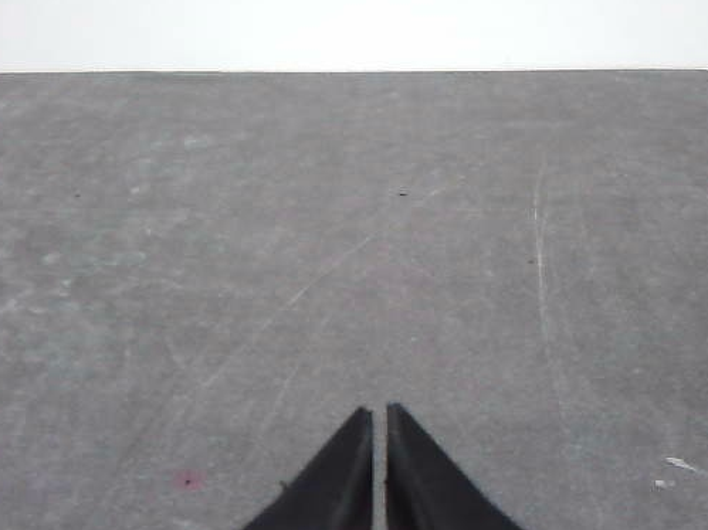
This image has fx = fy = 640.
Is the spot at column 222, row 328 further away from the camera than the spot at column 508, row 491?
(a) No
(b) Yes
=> (b)
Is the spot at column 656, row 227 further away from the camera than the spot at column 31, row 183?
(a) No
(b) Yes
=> (a)
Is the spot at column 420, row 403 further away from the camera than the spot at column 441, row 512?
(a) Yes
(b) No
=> (a)
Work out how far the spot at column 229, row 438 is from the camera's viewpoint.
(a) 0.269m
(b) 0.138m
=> (a)
